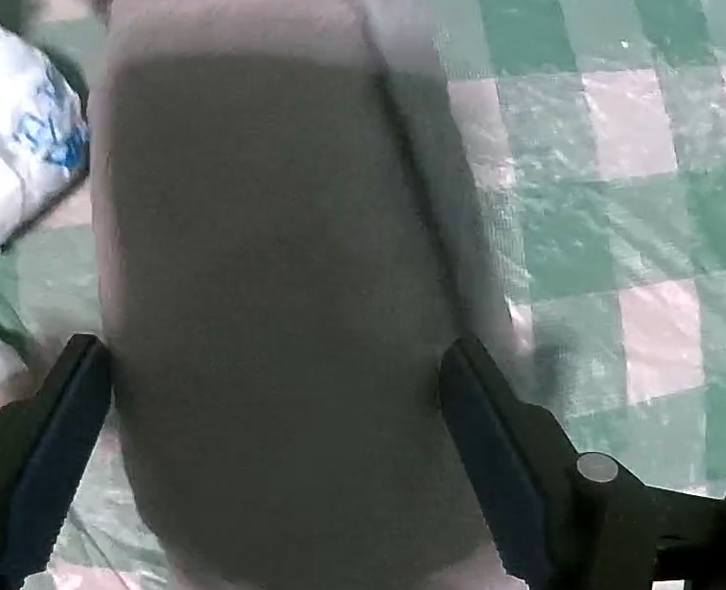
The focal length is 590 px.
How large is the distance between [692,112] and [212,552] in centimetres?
19.0

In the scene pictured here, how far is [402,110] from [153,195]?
0.180 feet

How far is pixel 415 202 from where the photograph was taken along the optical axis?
12.3 centimetres

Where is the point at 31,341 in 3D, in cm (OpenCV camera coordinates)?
(-9.5, 1.6, 15.3)

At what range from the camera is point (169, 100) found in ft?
0.362

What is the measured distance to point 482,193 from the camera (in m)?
0.169

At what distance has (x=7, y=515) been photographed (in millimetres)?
63

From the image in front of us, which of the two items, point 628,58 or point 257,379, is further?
point 628,58

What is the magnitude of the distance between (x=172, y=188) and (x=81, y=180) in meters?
0.064

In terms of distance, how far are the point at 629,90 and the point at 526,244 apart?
64mm

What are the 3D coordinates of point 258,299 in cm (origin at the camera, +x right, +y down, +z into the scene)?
(-2.0, 0.1, 11.2)

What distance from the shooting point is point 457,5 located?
16.8 cm

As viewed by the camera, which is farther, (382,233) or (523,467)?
(382,233)

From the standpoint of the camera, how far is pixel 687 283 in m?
0.171

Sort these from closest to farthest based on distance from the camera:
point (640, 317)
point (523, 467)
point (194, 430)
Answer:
point (523, 467) < point (194, 430) < point (640, 317)

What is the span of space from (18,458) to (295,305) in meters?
0.059

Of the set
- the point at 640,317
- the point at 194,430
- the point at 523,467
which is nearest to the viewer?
the point at 523,467

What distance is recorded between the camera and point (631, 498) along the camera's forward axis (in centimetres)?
7.1

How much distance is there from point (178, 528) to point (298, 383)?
4.0 cm

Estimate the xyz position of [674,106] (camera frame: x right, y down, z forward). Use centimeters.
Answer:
(10.7, -5.8, 17.2)

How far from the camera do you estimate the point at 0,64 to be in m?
0.118

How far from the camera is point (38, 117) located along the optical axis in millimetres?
126

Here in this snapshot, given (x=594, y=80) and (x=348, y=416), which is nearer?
(x=348, y=416)
